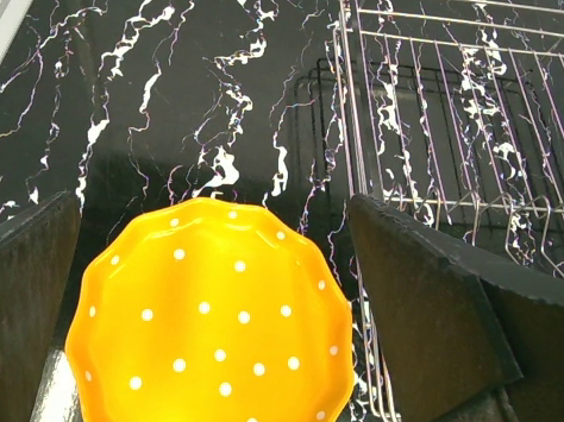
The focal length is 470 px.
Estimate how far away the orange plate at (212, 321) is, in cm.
33.1
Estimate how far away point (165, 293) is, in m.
0.338
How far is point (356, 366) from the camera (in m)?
0.370
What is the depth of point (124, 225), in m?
0.398
